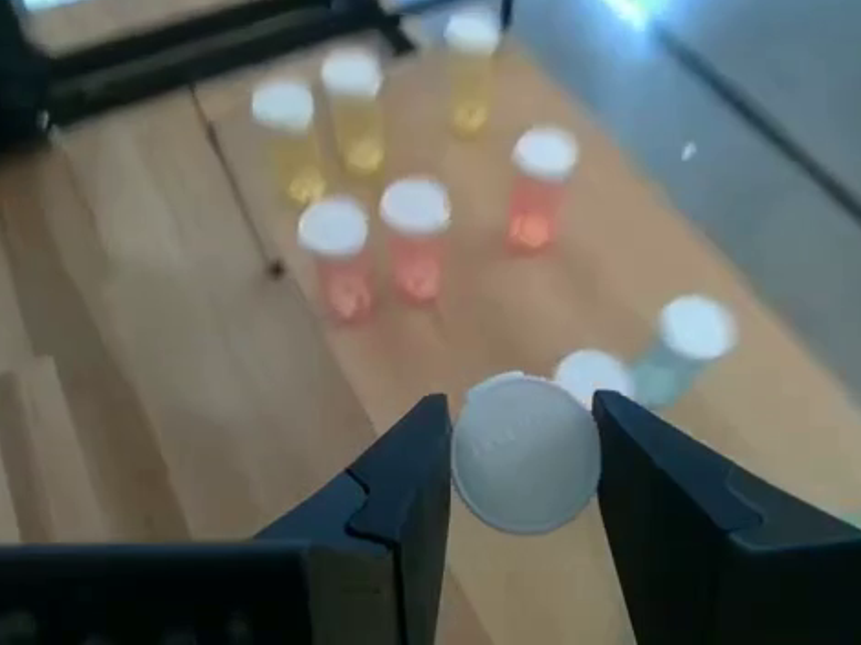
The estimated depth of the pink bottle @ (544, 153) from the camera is 26 cm.
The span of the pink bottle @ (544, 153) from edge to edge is 2 cm.
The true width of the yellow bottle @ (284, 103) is 2 cm.
